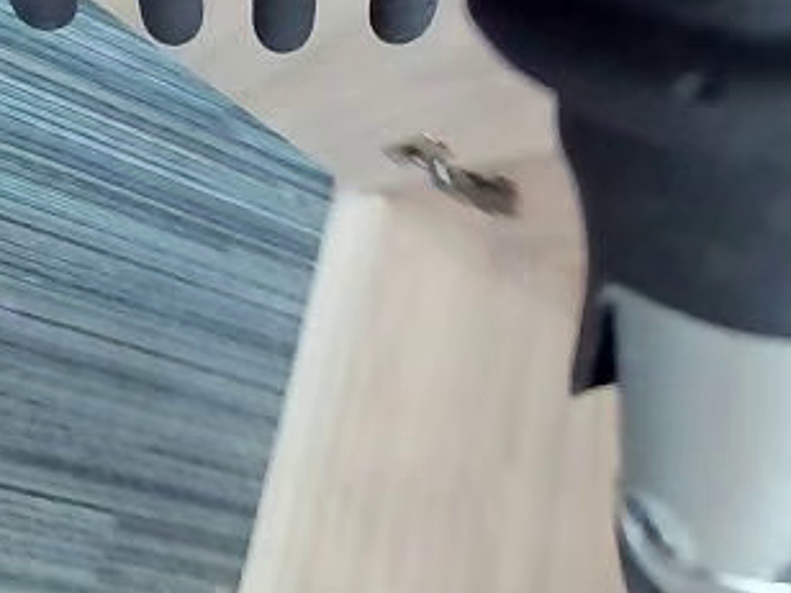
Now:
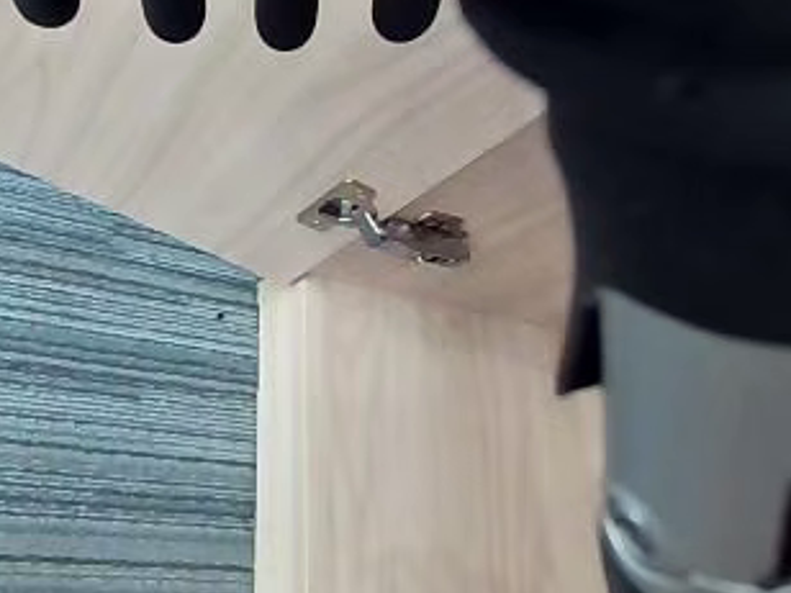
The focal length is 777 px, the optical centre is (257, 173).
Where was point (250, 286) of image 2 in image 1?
[327, 179]
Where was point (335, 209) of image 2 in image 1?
[415, 153]
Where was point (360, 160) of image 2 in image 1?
[447, 126]
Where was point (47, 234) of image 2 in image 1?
[179, 106]
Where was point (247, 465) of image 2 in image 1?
[297, 319]
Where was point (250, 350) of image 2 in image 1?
[316, 232]
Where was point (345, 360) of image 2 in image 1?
[393, 262]
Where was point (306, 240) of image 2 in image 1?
[385, 167]
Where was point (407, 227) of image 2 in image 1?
[467, 178]
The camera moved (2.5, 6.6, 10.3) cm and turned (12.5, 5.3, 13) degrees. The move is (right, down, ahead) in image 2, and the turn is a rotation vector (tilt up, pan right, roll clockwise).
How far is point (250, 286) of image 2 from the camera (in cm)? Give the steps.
In image 1: (327, 179)
Lens distortion: small
Without the rotation = (327, 179) rotated by (-12.5, -5.3, -13) degrees = (275, 342)
Parallax in y = 342 - 286 = 56 px
Pixels from centre = 342 - 173 = 169 px
Depth = (focal length · move down - pixels from centre · move ahead) / parallax = (777 · 6.6 - 169 · 10.3) / 56 = (5128.2 - 1740.7) / 56 = 3387.5 / 56 = 60.5 cm
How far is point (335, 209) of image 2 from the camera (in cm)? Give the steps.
In image 1: (415, 153)
Lens distortion: small
Without the rotation = (415, 153) rotated by (-12.5, -5.3, -13) degrees = (354, 295)
Parallax in y = 295 - 209 = 86 px
Pixels from centre = 295 - 173 = 122 px
Depth = (focal length · move down - pixels from centre · move ahead) / parallax = (777 · 6.6 - 122 · 10.3) / 86 = (5128.2 - 1256.6) / 86 = 3871.6 / 86 = 45.0 cm
